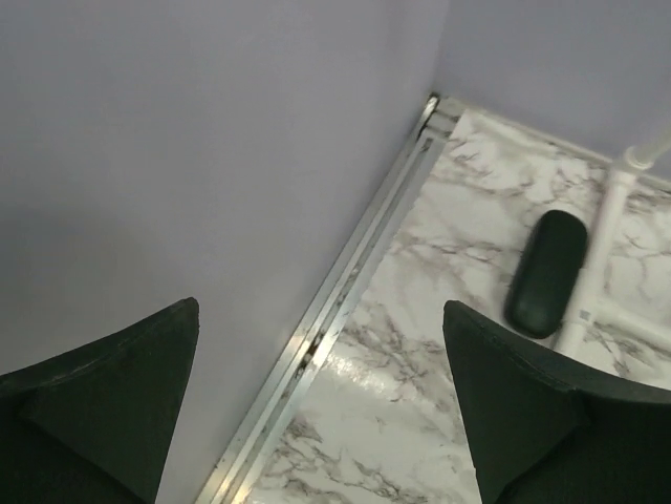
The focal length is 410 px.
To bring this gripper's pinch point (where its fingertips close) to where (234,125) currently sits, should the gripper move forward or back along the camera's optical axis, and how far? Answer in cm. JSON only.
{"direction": "forward", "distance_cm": 3.6}

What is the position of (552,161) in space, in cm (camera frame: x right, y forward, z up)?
(29.1, 55.7, 13.1)

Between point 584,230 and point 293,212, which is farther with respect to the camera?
point 584,230

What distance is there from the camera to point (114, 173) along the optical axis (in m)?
0.135

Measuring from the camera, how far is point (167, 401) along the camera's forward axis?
0.120 m

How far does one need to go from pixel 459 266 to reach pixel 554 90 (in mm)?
252

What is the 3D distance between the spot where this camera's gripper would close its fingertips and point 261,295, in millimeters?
185

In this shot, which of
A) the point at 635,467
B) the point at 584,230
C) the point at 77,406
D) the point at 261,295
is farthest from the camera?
the point at 584,230

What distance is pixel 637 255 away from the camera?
0.509 m

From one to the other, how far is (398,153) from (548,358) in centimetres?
52.6

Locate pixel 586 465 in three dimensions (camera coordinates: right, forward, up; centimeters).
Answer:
(3.9, 6.4, -3.3)

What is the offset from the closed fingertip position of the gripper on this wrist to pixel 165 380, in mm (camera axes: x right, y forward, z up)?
(-44, -30, -17)

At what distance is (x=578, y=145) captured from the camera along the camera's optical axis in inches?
22.08

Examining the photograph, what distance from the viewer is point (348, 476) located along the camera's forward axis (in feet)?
1.422

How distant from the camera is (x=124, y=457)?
0.317ft

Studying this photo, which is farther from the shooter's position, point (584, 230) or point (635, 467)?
point (584, 230)

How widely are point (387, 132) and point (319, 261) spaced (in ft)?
0.546

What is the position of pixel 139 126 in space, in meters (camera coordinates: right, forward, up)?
(-0.066, 0.135, 0.043)

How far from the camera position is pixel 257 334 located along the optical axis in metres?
0.368

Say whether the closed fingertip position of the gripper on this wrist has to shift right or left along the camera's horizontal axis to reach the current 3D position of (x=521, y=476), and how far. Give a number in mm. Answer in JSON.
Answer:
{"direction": "right", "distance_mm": 46}

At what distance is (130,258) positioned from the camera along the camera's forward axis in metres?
0.161

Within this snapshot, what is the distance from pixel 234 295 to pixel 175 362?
0.150 meters

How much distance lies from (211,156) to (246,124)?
0.026m

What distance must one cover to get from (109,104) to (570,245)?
499 mm

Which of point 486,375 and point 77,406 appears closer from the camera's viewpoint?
point 77,406

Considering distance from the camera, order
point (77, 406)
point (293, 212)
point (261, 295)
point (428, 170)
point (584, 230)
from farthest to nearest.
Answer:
point (428, 170), point (584, 230), point (261, 295), point (293, 212), point (77, 406)

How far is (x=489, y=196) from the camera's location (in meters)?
0.541
